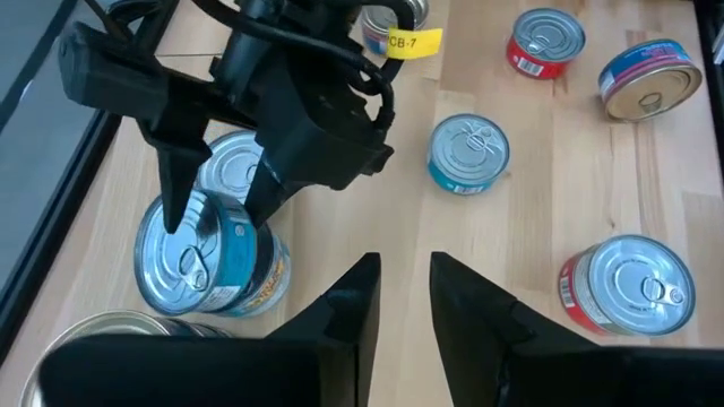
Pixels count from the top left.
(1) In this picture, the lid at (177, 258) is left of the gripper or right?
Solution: left
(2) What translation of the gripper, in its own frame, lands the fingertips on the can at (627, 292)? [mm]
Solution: 213 millimetres to the right, then 119 millimetres down, then 170 millimetres forward
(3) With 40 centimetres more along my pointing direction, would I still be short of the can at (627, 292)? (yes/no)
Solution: no
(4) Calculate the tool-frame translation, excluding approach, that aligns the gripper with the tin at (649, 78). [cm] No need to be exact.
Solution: 28 centimetres to the right, then 5 centimetres up
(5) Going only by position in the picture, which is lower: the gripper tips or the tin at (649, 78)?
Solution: the gripper tips
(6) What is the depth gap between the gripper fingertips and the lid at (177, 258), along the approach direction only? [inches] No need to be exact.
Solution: approximately 4 inches
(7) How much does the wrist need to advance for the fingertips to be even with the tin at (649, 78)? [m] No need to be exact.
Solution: approximately 0.30 metres
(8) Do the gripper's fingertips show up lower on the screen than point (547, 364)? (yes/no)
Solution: no
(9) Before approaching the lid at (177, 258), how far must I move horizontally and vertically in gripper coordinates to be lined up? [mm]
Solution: 129 millimetres to the left, then 54 millimetres down
